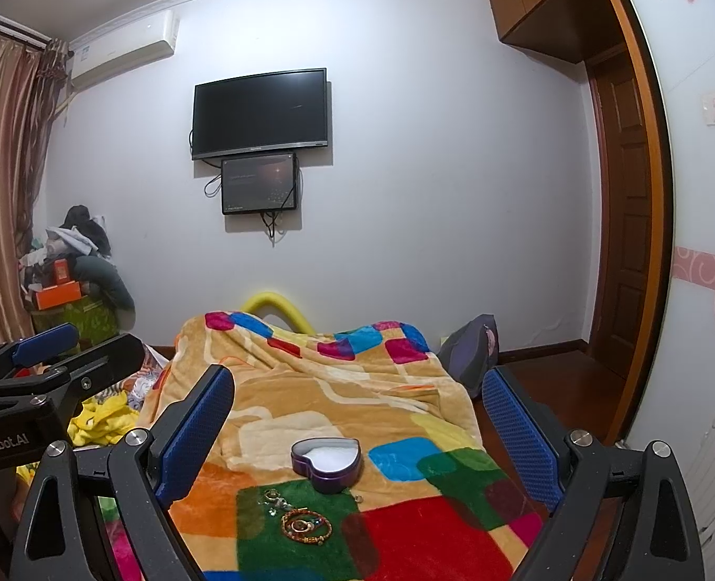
camera-nearest of the spot at x=174, y=388 and the spot at x=262, y=227: spot at x=174, y=388
the spot at x=139, y=152 depth value (feet): 5
the spot at x=475, y=262 distance from the spot at x=133, y=206 (feet): 7
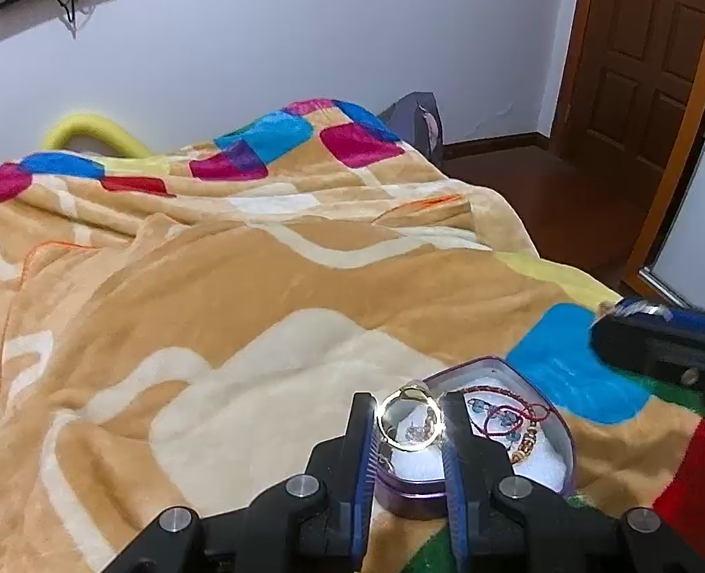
camera-nearest of the spot at x=431, y=207 and the spot at x=623, y=354: spot at x=623, y=354
the spot at x=100, y=326 depth value (feet): 1
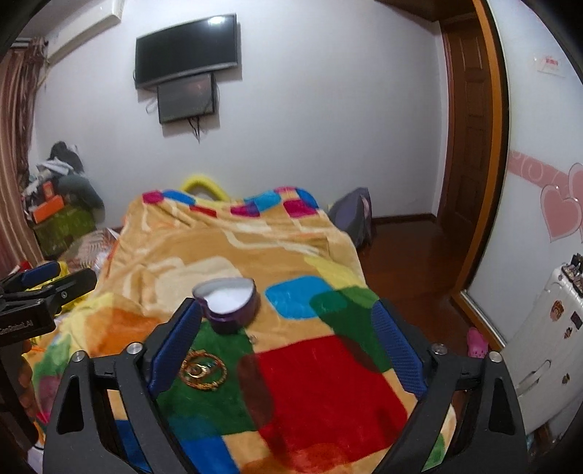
camera-nearest of the spot at x=364, y=364 and the spot at x=100, y=307: spot at x=364, y=364
the spot at x=344, y=58 depth value (feet): 4
